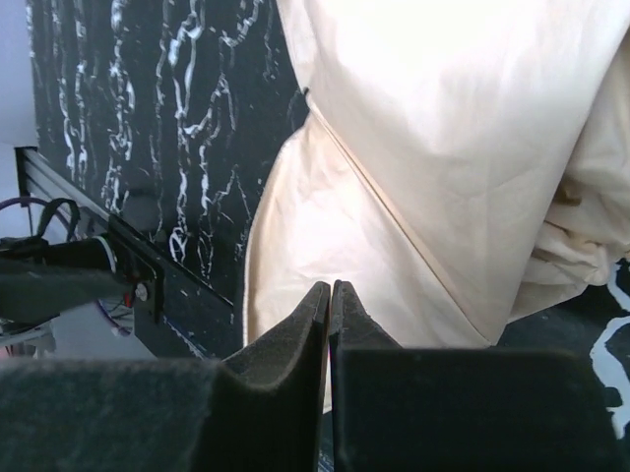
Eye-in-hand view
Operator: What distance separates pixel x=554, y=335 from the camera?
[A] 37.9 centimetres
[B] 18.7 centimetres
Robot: [B] 18.7 centimetres
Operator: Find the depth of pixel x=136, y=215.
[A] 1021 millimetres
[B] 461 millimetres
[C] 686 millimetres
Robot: [B] 461 millimetres
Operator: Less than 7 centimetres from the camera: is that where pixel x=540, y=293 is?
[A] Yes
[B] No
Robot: [B] No
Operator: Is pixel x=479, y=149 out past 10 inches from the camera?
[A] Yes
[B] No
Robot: [B] No
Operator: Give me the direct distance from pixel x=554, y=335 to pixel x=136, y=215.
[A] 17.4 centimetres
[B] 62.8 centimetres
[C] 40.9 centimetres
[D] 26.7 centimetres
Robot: [C] 40.9 centimetres
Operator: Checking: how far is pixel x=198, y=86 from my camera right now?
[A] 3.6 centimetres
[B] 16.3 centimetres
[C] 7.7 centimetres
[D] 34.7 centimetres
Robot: [D] 34.7 centimetres
